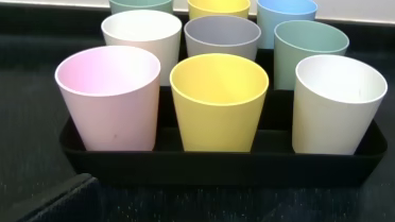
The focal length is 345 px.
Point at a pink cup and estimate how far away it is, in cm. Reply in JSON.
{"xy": [109, 96], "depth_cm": 22.8}
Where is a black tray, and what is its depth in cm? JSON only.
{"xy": [222, 166], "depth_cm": 26.5}
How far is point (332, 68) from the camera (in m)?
0.296
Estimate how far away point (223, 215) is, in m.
0.260
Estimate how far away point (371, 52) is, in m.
0.509
